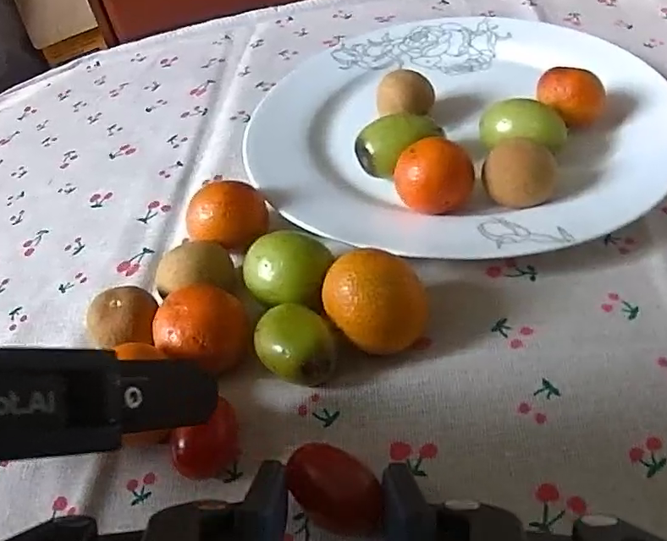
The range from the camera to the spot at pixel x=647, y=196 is 21 centimeters.
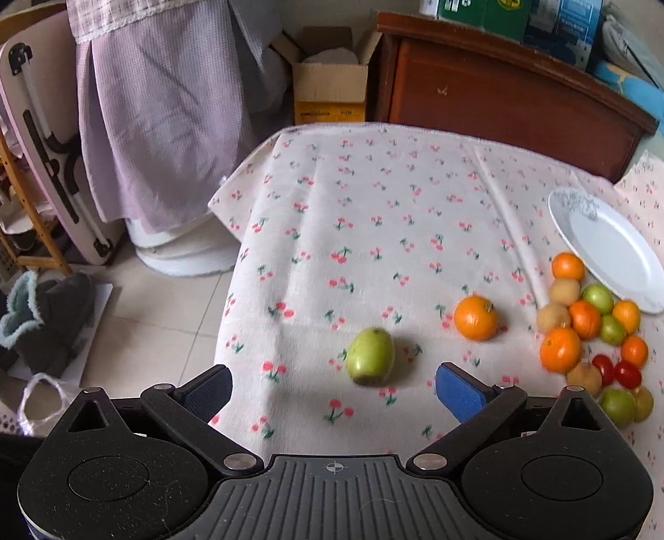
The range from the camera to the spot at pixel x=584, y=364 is 16 centimeters.
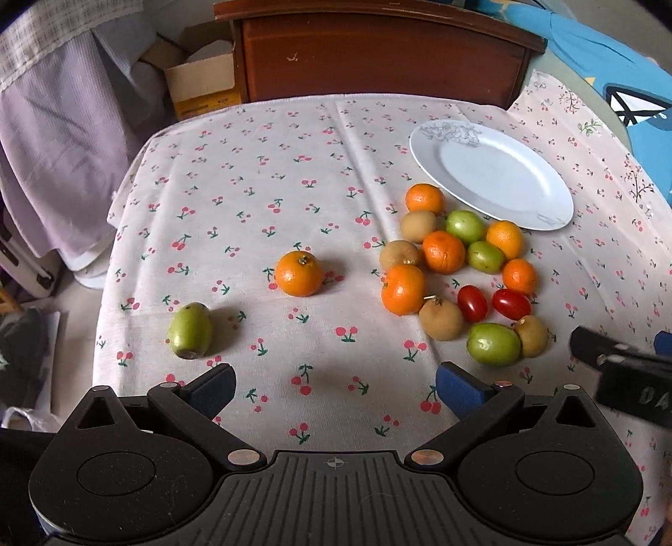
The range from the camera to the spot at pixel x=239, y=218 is 25 centimeters.
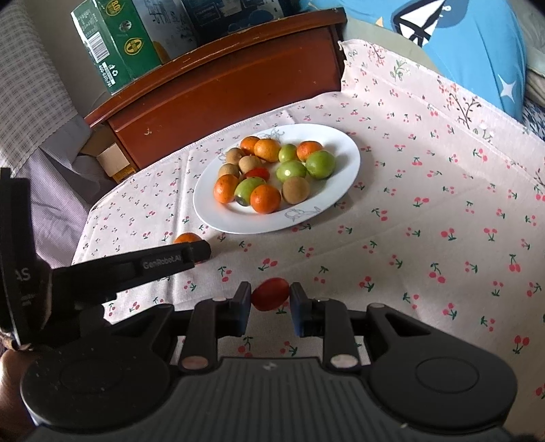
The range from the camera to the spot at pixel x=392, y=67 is 25 centimeters.
